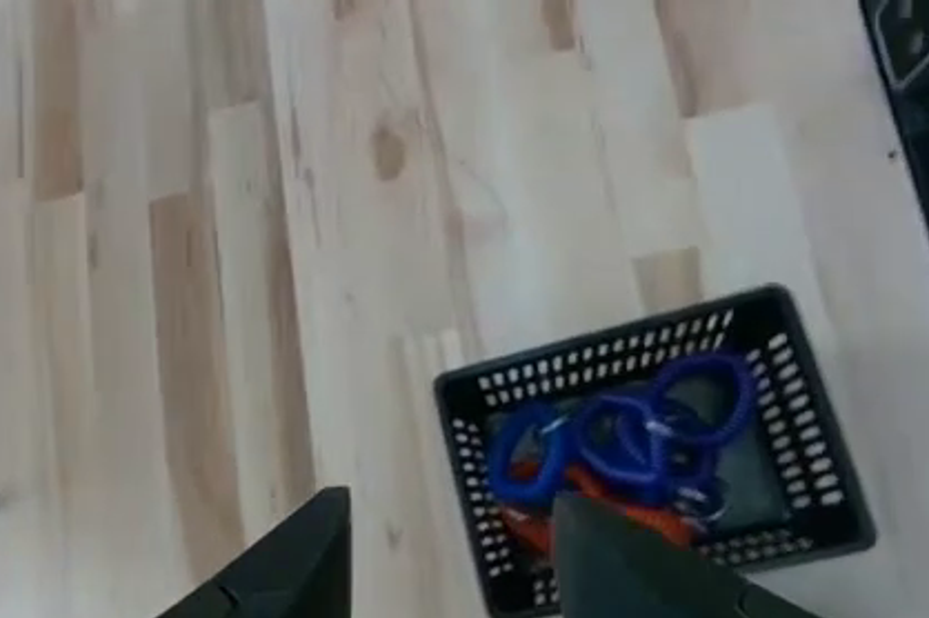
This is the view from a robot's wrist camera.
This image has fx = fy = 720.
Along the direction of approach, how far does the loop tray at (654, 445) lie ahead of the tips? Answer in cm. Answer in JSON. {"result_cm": 20.0}
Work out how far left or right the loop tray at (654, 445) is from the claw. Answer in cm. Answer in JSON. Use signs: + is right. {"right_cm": 11.1}
